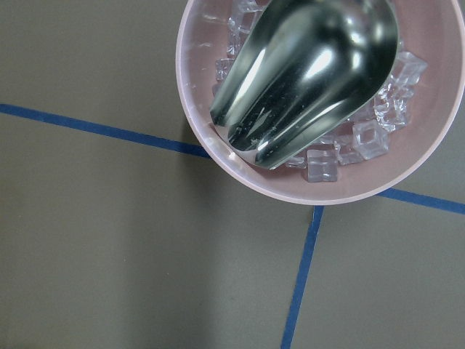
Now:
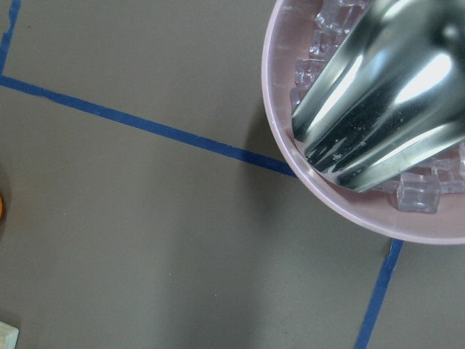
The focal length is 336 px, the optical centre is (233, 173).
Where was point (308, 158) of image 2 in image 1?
[230, 142]
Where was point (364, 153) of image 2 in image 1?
[274, 135]
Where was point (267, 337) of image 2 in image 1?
[216, 304]
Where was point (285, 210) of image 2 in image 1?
[222, 192]
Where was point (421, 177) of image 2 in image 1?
[325, 152]
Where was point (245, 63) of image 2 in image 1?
[174, 64]
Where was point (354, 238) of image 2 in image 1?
[282, 210]
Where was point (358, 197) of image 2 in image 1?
[274, 174]
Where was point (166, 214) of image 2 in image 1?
[115, 206]
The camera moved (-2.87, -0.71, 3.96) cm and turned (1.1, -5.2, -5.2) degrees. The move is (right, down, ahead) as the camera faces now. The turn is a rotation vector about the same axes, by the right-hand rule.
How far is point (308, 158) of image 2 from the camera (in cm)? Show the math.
Same point in image 1: (230, 142)
Lens distortion: small
With the camera's turn undone = (230, 142) rotated by (-1.1, 5.2, 5.2) degrees = (263, 150)
Parallax in x = 263 - 308 = -45 px
Pixels from centre = 263 - 233 = 30 px
Depth = (focal length * move right - pixels from centre * move ahead) / parallax = (336 * (-2.87) - 30 * 3.96) / (-45) = (-964.32 - 118.8) / (-45) = -1083.12 / (-45) = 24.1 cm
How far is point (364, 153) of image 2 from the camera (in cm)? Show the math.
Same point in image 1: (274, 135)
Lens distortion: small
With the camera's turn undone = (274, 135) rotated by (-1.1, 5.2, 5.2) degrees = (308, 146)
Parallax in x = 308 - 364 = -56 px
Pixels from centre = 308 - 233 = 75 px
Depth = (focal length * move right - pixels from centre * move ahead) / parallax = (336 * (-2.87) - 75 * 3.96) / (-56) = (-964.32 - 297) / (-56) = -1261.32 / (-56) = 22.5 cm
